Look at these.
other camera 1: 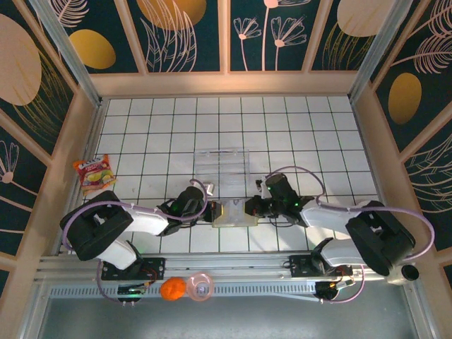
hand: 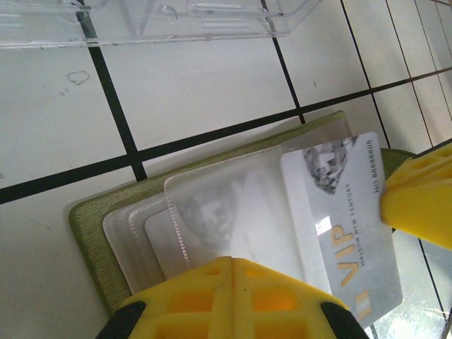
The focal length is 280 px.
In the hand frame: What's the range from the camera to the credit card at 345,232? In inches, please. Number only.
4.8
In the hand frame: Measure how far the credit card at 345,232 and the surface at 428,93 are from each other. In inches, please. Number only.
10.8
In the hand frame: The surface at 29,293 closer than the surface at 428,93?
Yes
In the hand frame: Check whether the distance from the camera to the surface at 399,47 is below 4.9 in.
No
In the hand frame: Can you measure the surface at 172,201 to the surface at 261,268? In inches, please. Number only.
1.4
